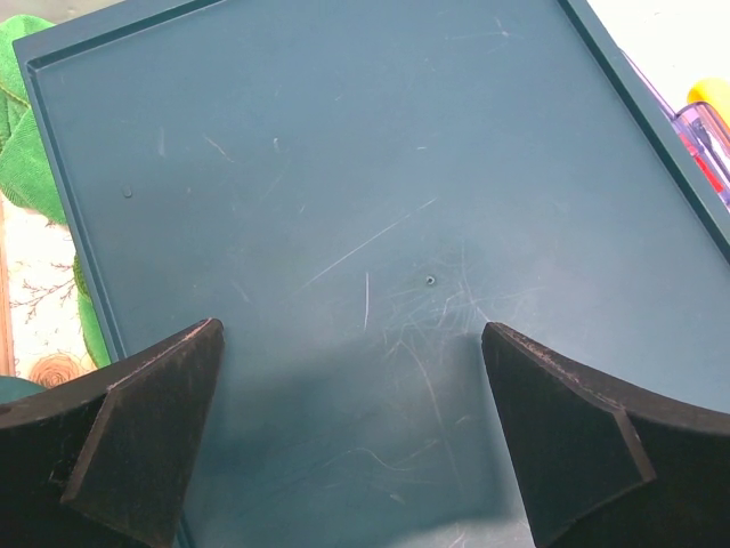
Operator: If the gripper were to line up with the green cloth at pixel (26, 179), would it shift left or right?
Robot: left
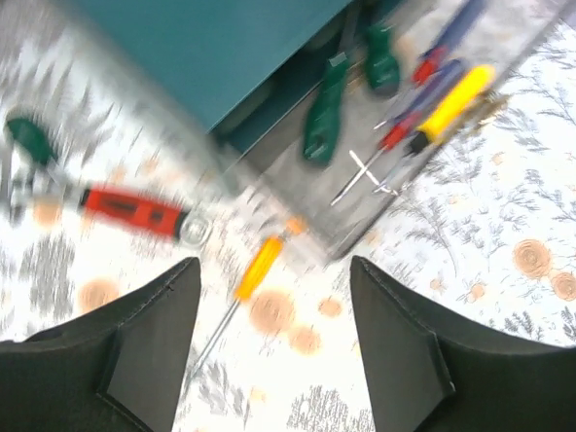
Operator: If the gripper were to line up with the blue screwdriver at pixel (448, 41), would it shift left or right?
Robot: right
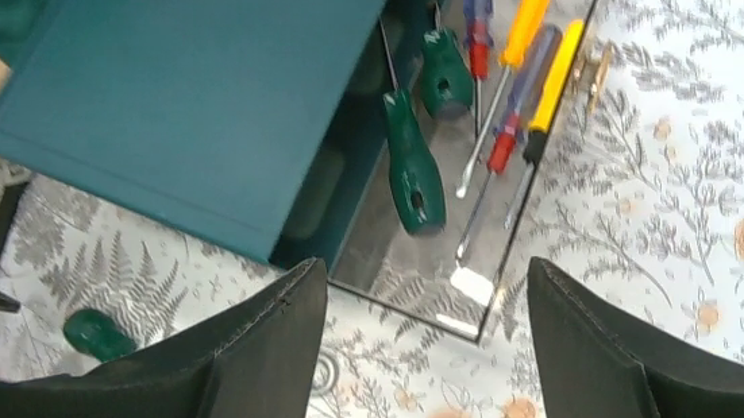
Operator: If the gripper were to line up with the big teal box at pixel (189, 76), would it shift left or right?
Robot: left
